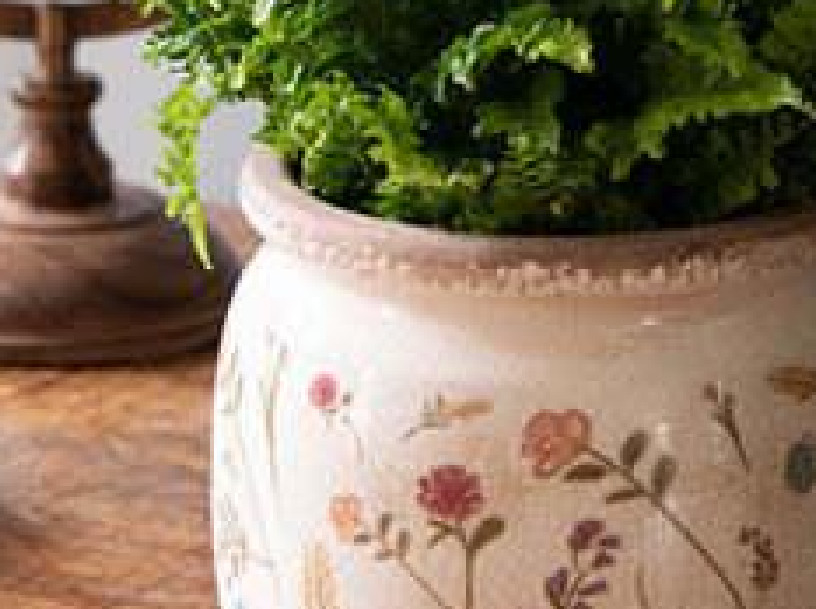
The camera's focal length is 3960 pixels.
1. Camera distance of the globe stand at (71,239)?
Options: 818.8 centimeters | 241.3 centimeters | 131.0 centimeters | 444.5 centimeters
131.0 centimeters
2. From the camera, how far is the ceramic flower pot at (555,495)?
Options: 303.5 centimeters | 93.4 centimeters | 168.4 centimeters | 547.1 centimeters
93.4 centimeters
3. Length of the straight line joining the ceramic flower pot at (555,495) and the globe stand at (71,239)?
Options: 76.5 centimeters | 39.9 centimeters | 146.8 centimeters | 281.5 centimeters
39.9 centimeters
